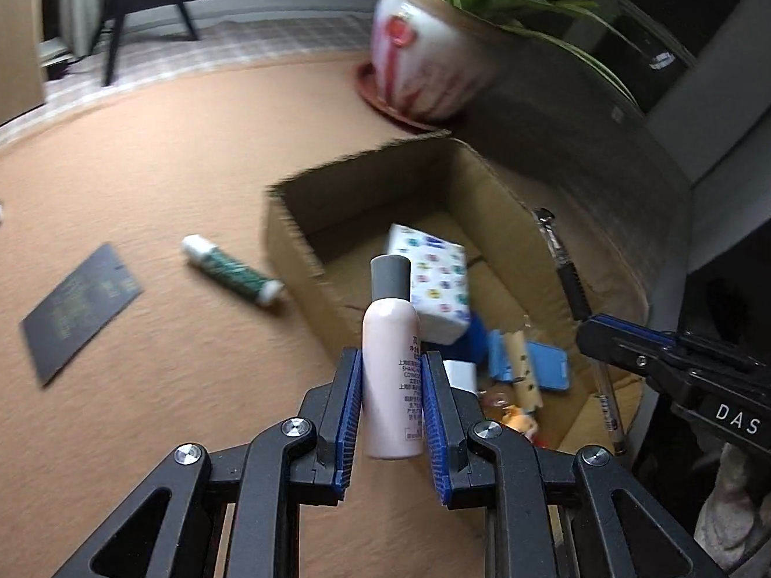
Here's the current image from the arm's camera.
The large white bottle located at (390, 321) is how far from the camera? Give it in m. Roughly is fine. 0.12 metres
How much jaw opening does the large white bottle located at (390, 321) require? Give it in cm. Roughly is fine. 2 centimetres
